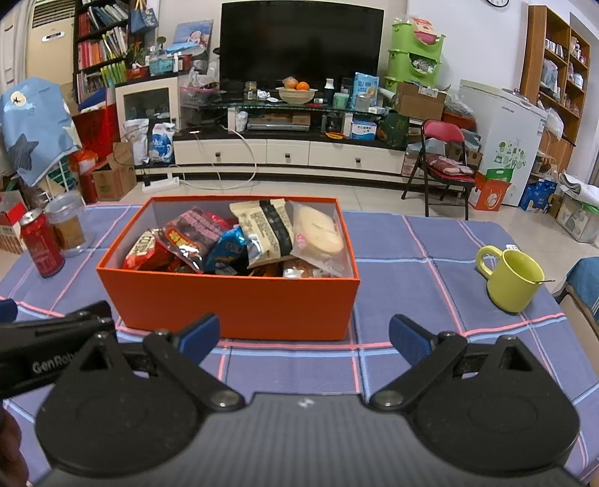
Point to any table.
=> (404, 239)
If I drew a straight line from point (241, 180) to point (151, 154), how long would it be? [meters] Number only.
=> 0.64
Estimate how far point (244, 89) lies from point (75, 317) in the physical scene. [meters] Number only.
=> 1.67
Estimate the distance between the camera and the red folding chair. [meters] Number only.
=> 1.35
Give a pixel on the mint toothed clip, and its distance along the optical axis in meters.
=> No mint toothed clip in this image.
